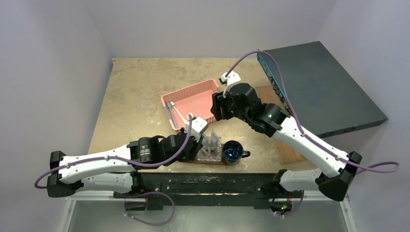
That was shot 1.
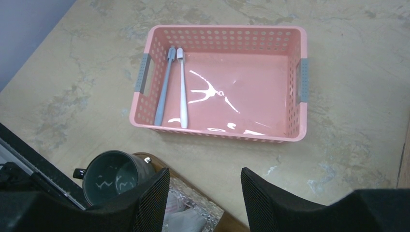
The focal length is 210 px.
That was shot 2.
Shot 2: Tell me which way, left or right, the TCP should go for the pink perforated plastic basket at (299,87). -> right
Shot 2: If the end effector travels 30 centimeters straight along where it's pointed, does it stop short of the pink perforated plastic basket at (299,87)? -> no
